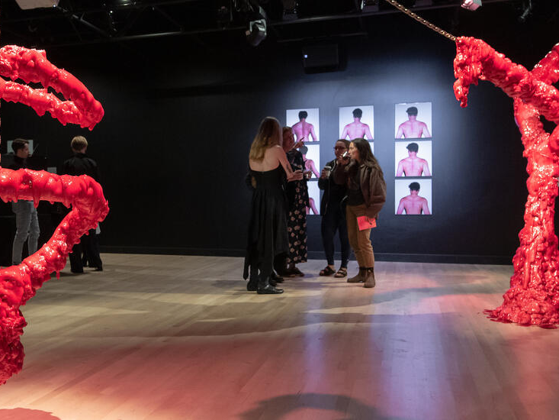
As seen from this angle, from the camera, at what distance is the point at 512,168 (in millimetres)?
7761

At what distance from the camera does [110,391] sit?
2.48m

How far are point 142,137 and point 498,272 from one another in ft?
17.3

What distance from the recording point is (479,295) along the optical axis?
5.30 m

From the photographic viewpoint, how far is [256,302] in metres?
4.79

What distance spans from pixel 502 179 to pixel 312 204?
2379 mm

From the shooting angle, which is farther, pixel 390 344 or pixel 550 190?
pixel 550 190

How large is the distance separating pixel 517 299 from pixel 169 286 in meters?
2.99

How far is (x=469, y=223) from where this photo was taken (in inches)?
310

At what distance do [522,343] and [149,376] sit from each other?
2.07 metres

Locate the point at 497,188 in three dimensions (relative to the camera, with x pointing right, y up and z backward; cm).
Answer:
(268, 27, -781)

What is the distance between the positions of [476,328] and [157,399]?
7.38ft

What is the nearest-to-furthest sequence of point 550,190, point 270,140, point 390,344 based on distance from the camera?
point 390,344
point 550,190
point 270,140

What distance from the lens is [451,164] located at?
7912mm

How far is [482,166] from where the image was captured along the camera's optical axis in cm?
784

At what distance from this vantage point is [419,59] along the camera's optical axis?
8.00 m

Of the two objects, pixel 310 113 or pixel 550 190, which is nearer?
pixel 550 190

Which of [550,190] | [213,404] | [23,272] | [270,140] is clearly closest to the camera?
[23,272]

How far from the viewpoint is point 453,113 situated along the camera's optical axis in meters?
7.88

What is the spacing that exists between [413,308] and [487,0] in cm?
395

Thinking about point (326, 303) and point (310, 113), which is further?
point (310, 113)

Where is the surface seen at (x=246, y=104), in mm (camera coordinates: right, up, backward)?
(-476, 1502, -8611)

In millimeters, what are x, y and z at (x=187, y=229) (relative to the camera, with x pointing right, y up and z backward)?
(-1368, -286, -8855)
